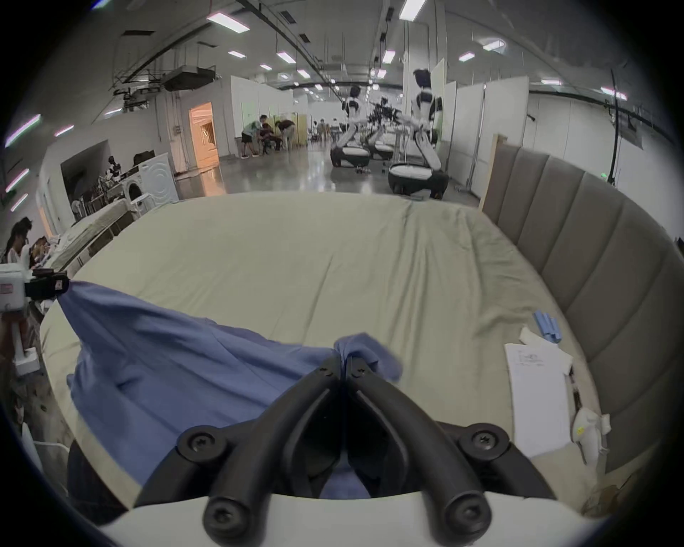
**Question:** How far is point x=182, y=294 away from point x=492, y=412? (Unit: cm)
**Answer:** 62.3 cm

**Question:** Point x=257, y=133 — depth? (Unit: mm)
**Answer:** 5135 mm

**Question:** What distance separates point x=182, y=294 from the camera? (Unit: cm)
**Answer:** 36.5 cm

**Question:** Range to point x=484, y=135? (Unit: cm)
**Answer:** 191.4 cm

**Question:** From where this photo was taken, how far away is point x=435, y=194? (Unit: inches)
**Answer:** 82.2 in

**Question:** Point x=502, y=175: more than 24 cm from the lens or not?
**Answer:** Yes

